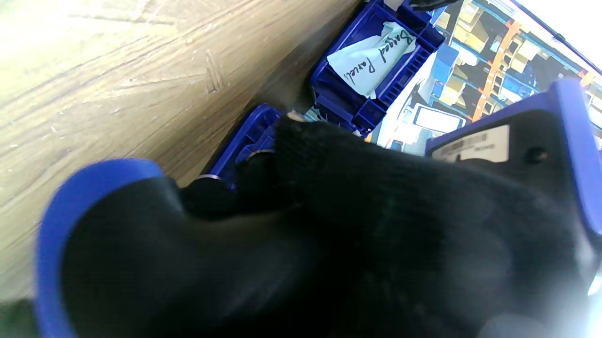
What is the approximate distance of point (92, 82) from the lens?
0.133 metres

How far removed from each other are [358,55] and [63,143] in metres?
0.388

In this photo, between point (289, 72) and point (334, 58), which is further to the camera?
point (334, 58)

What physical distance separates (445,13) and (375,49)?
28.94 inches

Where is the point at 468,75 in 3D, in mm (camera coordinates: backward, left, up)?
(-844, -539, 300)

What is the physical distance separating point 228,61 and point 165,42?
71 millimetres

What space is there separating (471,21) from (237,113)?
1.029 m

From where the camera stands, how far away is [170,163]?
252mm

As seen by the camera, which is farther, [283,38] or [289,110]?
[289,110]

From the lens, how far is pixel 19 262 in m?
0.171

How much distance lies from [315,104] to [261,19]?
23.1cm

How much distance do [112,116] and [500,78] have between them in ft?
3.533

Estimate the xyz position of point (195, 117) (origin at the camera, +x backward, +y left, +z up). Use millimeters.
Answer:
(-235, 101, 45)

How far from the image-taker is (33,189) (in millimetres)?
143

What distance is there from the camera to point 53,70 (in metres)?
0.113

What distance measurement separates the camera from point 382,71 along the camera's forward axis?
416 mm

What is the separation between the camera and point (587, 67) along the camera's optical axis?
0.924m

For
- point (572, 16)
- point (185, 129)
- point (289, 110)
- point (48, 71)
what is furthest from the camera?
point (572, 16)

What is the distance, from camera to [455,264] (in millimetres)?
62

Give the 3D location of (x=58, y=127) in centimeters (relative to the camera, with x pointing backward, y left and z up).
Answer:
(-13.3, 13.0, 2.0)

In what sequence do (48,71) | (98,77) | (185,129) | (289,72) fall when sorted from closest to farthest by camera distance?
(48,71) < (98,77) < (185,129) < (289,72)

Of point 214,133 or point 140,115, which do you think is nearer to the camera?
point 140,115

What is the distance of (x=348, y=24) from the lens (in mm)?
412
